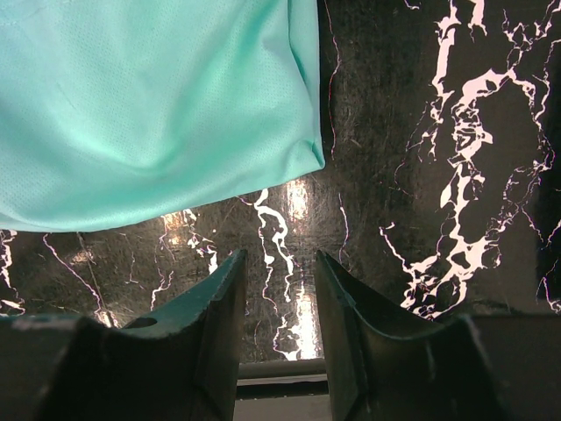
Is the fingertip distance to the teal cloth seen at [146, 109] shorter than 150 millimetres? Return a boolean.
true

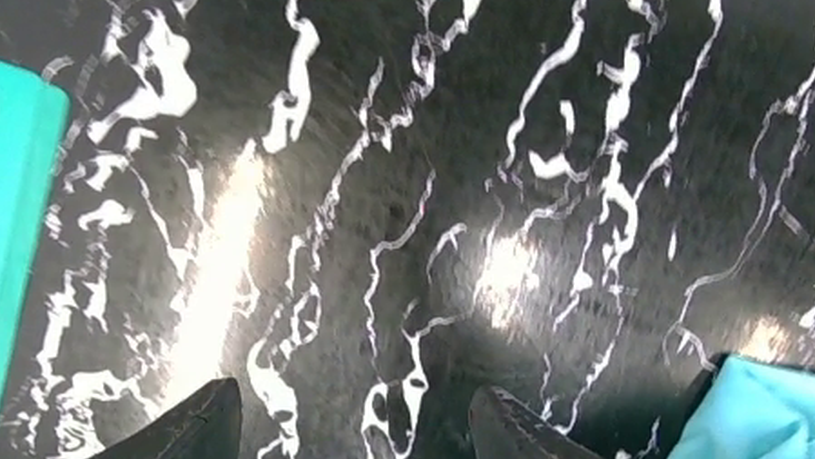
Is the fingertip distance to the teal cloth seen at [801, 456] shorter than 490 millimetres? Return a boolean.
true

